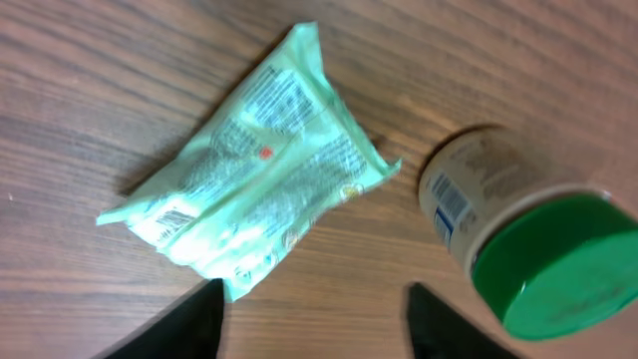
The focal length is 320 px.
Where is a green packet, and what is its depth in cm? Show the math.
Location: (280, 159)
Opposite edges: (206, 124), (308, 228)
Apparent size = √((308 − 206)² + (228 − 124)²) = 146 px
Real size ≈ 6.8 cm
Distance from the camera = focal length × real size / apparent size = 320 × 6.8 / 146 = 14.9 cm
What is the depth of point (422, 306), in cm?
8.1
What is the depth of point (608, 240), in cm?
11.1
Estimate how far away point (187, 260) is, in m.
0.16
